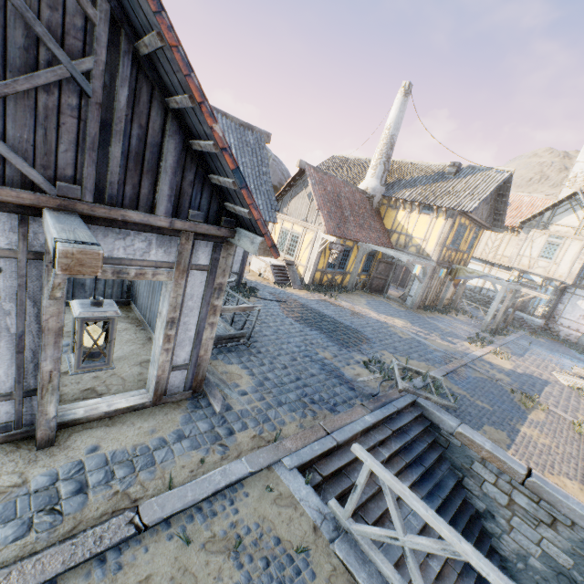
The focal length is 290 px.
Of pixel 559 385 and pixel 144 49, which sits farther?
pixel 559 385

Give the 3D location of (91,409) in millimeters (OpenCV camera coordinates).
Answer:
(-2913, 1705, 4246)

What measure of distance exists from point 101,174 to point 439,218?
17.0 meters

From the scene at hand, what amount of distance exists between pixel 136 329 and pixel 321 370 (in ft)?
15.1

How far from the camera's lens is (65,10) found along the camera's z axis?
8.00 feet

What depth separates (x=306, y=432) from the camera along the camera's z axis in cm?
514

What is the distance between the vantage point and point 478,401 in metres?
8.38

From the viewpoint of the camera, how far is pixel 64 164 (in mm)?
2803

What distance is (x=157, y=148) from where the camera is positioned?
3.24m

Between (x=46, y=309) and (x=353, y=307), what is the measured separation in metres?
12.3

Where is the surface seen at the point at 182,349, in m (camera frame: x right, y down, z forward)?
(-1.80, 0.95, 4.81)

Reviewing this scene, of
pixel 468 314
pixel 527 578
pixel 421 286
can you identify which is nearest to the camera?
pixel 527 578

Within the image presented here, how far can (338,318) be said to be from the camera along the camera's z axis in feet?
38.9

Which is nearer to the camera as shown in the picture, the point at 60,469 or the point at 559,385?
the point at 60,469

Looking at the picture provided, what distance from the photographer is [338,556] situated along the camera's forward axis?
11.2 ft

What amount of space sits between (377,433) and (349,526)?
2592 mm

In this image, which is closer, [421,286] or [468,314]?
[421,286]

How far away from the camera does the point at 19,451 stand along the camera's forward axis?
140 inches

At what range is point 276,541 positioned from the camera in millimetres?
3406

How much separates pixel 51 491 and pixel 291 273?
40.7ft

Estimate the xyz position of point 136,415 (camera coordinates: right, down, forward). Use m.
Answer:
(-2.42, 1.92, 4.54)

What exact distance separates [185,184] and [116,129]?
2.83 ft

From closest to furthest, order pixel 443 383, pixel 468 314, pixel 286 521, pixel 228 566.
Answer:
pixel 228 566 < pixel 286 521 < pixel 443 383 < pixel 468 314
